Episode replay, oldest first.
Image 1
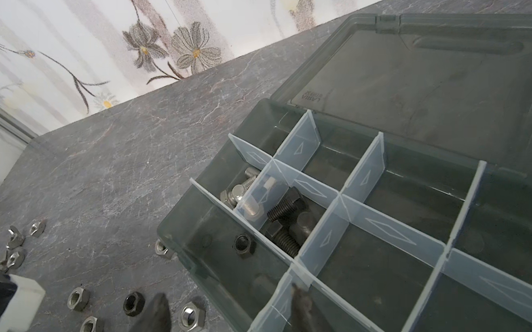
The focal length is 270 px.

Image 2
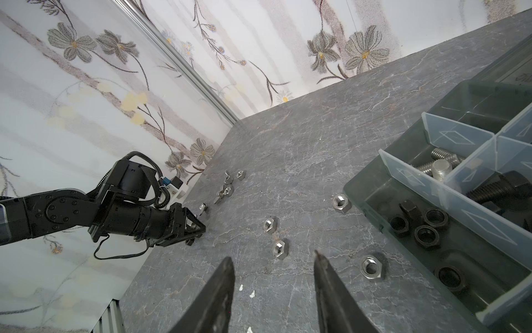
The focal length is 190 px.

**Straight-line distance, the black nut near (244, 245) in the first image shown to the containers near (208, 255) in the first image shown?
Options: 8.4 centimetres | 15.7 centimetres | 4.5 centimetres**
4.5 centimetres

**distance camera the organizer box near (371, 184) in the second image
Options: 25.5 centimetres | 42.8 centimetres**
25.5 centimetres

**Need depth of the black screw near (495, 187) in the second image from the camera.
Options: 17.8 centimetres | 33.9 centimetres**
17.8 centimetres

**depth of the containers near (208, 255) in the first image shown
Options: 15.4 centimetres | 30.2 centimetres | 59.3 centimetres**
30.2 centimetres

